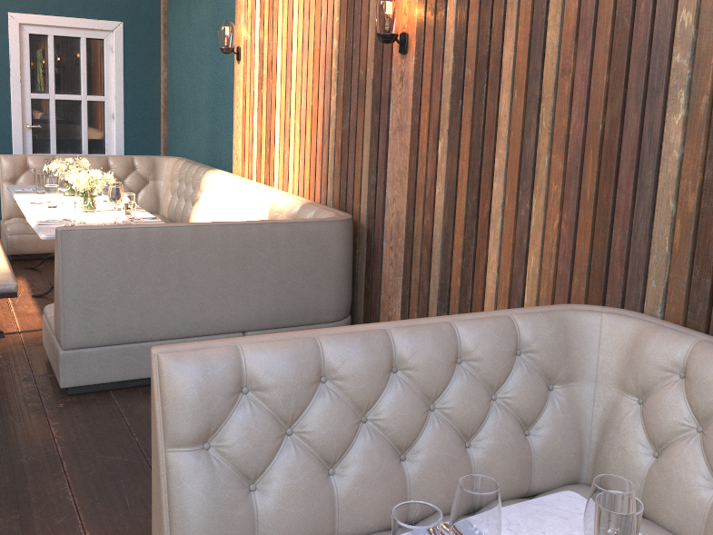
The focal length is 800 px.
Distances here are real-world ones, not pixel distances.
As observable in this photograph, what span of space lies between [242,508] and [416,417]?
58 cm

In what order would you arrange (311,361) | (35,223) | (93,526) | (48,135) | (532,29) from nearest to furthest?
(311,361) → (93,526) → (532,29) → (35,223) → (48,135)

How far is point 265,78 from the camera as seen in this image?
6.15 meters

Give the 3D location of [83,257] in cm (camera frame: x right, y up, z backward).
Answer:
(-134, 5, -399)

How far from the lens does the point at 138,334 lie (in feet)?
13.7

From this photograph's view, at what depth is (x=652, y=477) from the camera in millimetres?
2503

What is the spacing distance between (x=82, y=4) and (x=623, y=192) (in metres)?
7.29

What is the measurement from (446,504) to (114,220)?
3.38m

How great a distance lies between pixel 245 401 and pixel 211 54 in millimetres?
5908

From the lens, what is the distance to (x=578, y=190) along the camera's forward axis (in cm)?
317

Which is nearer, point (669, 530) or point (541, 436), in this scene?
point (669, 530)

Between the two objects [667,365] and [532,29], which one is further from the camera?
[532,29]

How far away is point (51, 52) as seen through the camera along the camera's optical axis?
8.55 meters

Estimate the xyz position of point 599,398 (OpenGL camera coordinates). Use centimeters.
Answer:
(83, -45, -275)

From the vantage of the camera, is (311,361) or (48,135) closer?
(311,361)

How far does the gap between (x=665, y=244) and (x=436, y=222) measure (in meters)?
1.49

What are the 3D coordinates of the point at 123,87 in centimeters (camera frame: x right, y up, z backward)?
(-258, 199, -892)

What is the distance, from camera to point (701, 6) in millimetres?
2587

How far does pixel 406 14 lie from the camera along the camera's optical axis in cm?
428

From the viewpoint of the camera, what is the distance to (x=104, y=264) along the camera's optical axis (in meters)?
4.04

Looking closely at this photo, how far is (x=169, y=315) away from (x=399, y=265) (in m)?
1.27

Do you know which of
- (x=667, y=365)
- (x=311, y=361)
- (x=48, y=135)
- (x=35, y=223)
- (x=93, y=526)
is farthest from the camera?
(x=48, y=135)

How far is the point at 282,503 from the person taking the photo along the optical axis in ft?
7.36
